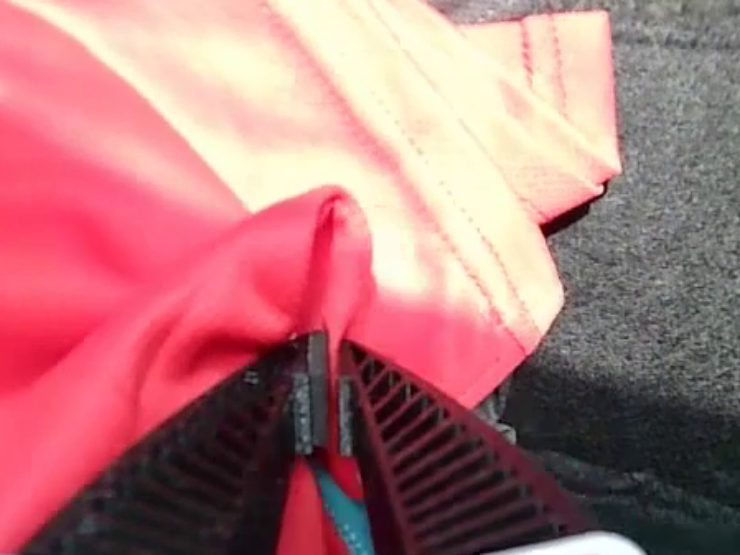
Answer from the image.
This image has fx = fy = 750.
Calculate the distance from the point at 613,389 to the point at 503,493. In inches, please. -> Around 3.1 in
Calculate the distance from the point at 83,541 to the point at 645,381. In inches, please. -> Around 4.6 in
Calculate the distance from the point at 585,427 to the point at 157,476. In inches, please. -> Around 3.9 in
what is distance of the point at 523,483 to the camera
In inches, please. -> Around 3.6 in
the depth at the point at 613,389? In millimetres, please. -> Around 159 mm
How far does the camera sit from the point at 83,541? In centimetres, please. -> Around 8.3 cm
